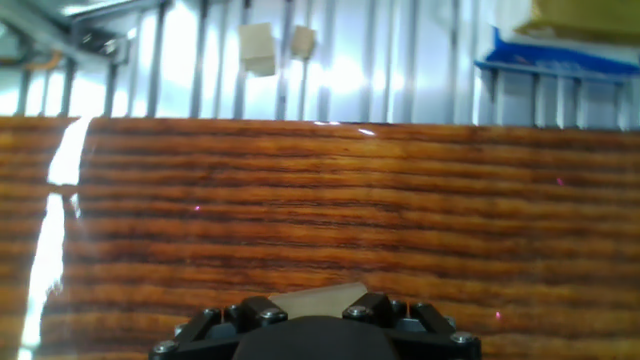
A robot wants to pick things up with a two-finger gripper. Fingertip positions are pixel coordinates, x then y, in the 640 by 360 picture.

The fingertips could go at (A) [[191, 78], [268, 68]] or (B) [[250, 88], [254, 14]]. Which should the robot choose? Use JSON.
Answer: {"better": "B", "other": "finger_hits_object"}

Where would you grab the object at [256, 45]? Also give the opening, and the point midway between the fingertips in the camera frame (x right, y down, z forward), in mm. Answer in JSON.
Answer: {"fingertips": [[231, 53], [288, 50]], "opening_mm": 53, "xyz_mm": [-59, -116, 422]}

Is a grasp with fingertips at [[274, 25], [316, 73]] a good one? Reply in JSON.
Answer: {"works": false, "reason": "blocked"}

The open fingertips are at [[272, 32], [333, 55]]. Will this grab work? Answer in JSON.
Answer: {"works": false, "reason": "blocked"}

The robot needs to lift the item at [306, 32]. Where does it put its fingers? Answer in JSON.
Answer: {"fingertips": [[299, 75], [306, 13]]}

